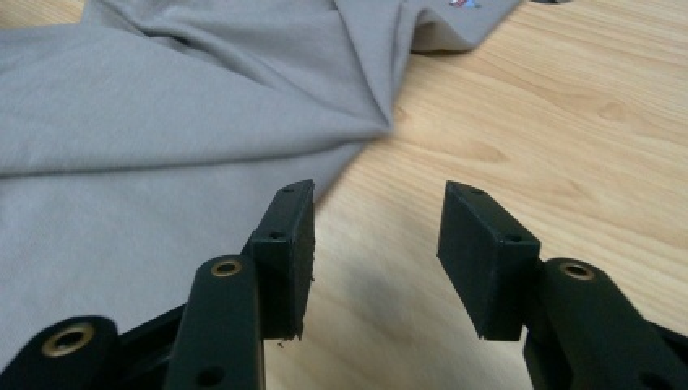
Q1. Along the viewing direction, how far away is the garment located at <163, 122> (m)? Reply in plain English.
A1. The garment located at <163, 122> sits about 0.165 m away.

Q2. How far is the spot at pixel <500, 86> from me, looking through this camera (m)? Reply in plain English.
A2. It's roughly 0.189 m from the lens.

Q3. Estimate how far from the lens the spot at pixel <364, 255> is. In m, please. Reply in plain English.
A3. About 0.137 m from the camera.

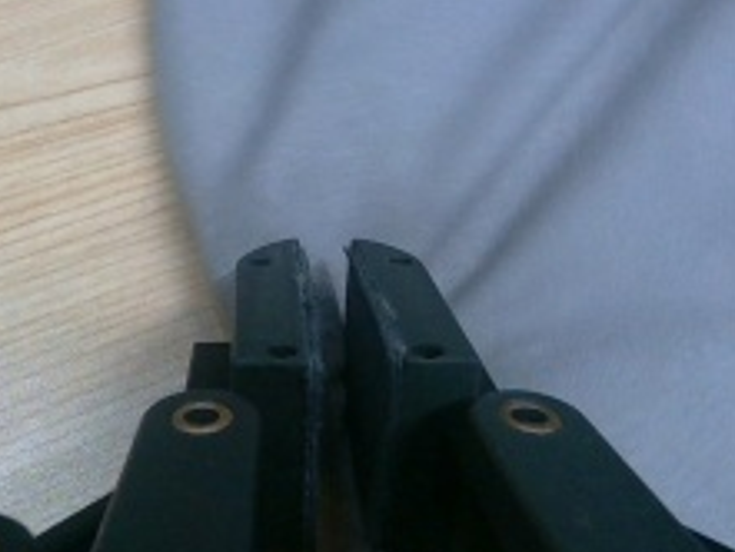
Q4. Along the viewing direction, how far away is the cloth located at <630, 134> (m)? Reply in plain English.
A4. The cloth located at <630, 134> sits about 0.134 m away.

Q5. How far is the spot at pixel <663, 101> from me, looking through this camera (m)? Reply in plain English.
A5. It's roughly 0.141 m from the lens.

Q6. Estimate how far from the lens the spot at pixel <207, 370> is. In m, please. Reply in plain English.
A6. About 0.085 m from the camera.

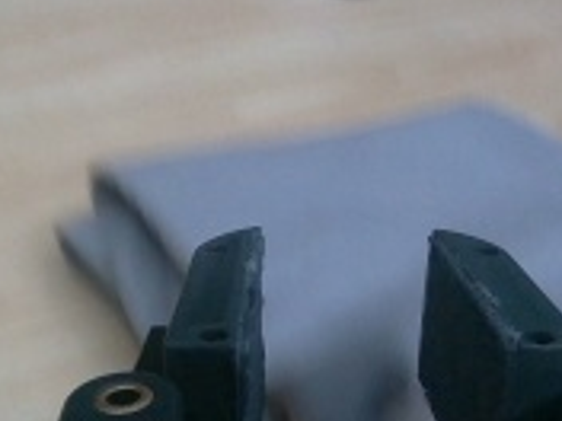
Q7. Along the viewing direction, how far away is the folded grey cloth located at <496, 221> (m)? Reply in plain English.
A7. The folded grey cloth located at <496, 221> sits about 0.240 m away.

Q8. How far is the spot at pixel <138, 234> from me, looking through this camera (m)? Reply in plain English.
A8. It's roughly 0.202 m from the lens.

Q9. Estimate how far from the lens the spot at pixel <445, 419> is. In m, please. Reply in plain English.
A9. About 0.093 m from the camera.

